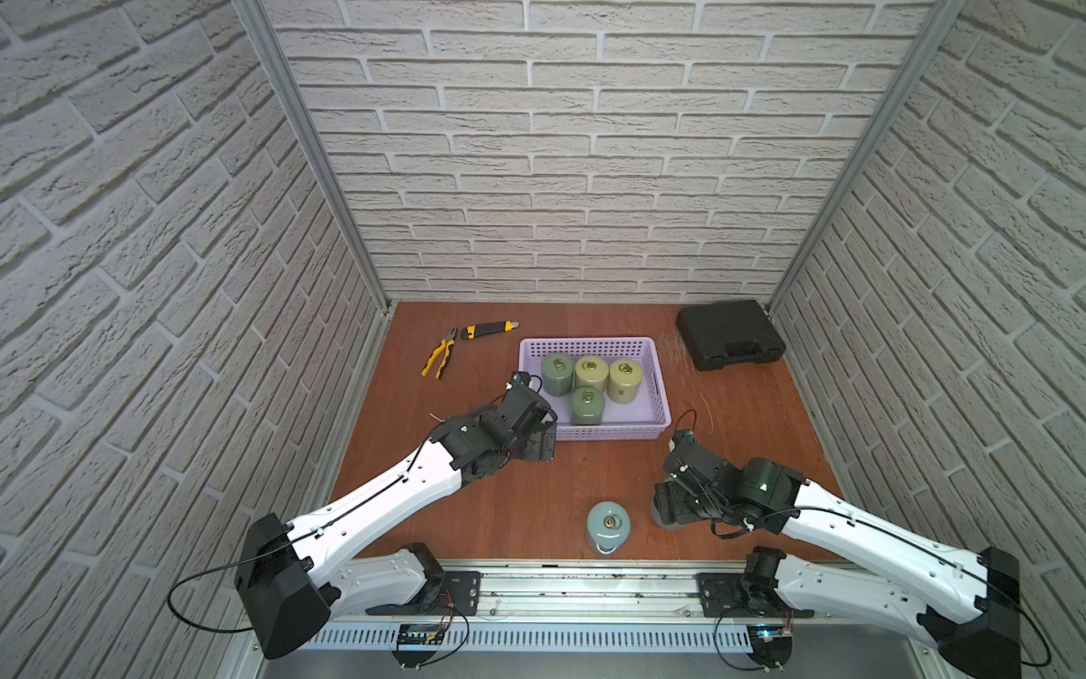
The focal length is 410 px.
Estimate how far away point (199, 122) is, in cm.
61.2
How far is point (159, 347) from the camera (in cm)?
55.8
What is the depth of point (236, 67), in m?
0.69
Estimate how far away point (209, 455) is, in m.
0.65
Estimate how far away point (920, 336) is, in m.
0.76
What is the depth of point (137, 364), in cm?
52.8
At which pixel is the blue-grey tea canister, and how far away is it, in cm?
(610, 524), 74.7 cm
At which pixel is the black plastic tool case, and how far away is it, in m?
(715, 335), 1.081 m
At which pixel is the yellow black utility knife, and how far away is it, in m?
(471, 332), 1.141 m
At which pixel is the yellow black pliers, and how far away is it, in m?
(447, 344), 1.109 m
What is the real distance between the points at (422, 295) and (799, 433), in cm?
108.9
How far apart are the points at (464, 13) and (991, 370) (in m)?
1.04
